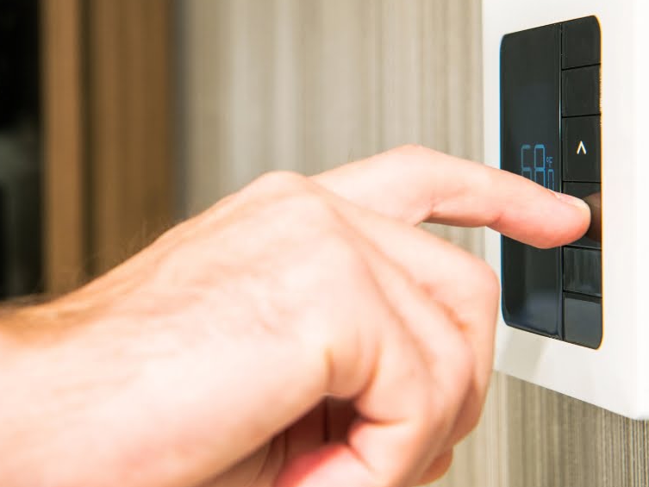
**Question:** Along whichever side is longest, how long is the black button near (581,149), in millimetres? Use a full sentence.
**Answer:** The true length of the black button near (581,149), not its pixel size, is 17 mm.

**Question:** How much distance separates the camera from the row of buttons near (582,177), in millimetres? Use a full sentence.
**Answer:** Measured from the camera, the row of buttons near (582,177) is 270 mm away.

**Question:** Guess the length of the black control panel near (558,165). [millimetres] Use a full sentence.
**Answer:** The longest side of the black control panel near (558,165) is approximately 88 mm.

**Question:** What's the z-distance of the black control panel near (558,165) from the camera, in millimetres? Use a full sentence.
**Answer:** The black control panel near (558,165) sits 280 mm from the camera.

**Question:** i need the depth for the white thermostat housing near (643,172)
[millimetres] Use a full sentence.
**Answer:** Measured from the camera, the white thermostat housing near (643,172) is 247 mm away.

